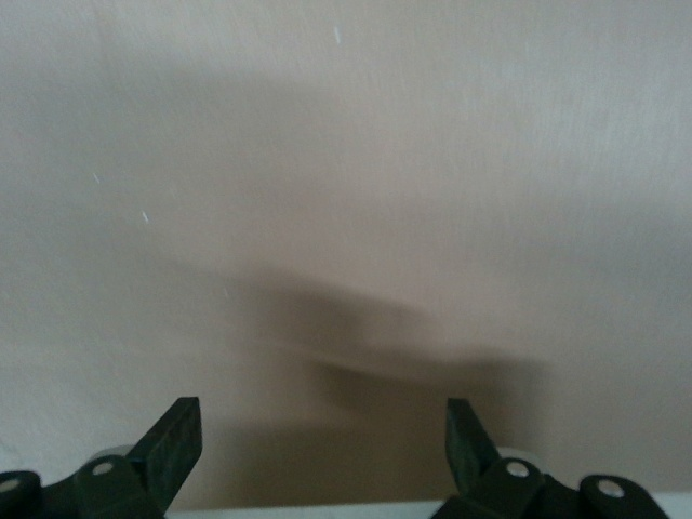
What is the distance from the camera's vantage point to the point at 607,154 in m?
0.163

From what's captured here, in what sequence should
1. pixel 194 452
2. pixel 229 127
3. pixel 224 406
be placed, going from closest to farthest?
pixel 194 452
pixel 229 127
pixel 224 406

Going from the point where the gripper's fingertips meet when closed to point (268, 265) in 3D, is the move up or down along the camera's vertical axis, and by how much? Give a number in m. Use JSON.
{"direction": "up", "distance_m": 0.062}

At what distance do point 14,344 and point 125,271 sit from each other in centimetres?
7.7

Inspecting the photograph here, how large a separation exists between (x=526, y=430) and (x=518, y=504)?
13.2cm

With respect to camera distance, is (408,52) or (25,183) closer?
(408,52)

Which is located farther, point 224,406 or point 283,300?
point 224,406

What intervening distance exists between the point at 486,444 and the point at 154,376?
166 mm

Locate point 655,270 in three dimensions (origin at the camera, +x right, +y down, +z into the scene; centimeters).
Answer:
(13.1, 0.3, 17.8)

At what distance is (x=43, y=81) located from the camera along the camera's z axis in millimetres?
164

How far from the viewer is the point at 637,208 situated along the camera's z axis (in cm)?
16.9

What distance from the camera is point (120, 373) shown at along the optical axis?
210 millimetres

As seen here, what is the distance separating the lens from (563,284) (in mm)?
182

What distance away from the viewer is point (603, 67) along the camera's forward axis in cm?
15.2

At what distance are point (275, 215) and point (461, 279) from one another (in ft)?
0.279

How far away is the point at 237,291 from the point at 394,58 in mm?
117

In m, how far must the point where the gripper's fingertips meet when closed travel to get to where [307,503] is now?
0.102

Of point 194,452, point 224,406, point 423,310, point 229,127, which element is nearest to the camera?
point 194,452

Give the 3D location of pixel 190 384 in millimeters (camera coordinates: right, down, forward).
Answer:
(-80, 61, 211)

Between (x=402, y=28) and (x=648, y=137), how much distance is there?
0.338 ft

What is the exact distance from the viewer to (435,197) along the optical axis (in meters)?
0.172

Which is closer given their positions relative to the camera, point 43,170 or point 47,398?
point 43,170

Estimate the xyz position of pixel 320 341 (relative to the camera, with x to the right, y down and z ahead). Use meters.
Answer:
(-0.014, 0.036, 0.198)

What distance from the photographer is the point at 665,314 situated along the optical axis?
0.605ft

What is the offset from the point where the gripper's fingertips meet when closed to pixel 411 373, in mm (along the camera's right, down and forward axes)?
(40, -10, 37)

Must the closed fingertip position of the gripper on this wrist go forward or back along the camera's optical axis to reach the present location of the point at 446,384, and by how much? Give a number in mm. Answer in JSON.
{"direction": "forward", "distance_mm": 38}

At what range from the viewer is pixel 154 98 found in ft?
0.539
